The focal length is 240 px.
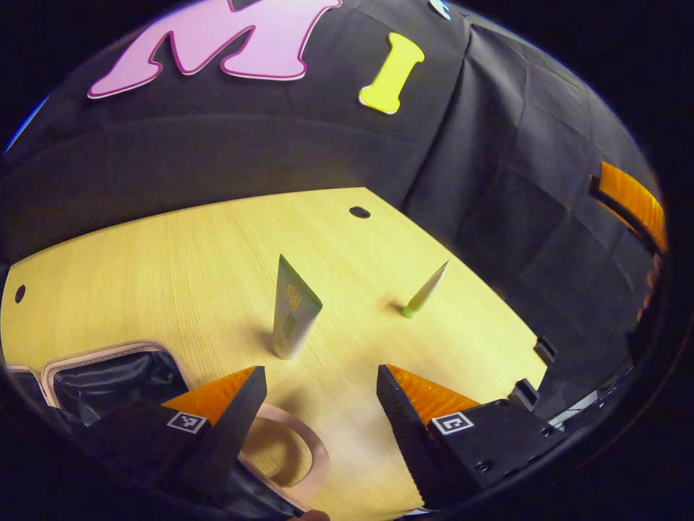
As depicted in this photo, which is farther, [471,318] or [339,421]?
[471,318]

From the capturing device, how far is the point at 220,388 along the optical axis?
0.307ft

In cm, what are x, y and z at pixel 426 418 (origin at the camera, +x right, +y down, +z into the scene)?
(3.7, 7.6, 7.3)

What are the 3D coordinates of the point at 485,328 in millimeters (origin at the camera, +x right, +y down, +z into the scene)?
(289, 154, 397)

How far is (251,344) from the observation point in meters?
0.250

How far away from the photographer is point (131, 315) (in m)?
0.207

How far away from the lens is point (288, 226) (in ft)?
1.490

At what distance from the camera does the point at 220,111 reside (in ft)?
0.866

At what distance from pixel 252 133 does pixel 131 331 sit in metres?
0.420

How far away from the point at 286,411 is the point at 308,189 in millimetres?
555

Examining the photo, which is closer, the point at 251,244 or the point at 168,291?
the point at 168,291

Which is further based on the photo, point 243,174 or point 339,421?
point 243,174

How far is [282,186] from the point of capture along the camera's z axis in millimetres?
512

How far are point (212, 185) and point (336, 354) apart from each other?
0.420 m

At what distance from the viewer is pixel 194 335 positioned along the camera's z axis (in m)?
0.231

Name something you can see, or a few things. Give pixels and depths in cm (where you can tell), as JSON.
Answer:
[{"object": "suitcase", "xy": [106, 376]}, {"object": "green-and-white tube", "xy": [295, 315], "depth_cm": 17.9}, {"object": "thinner pale green tube", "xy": [424, 291], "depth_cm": 33.2}, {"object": "wooden table", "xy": [165, 276], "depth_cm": 27.8}]

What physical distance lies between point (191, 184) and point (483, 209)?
863 mm

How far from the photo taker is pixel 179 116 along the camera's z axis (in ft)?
0.728
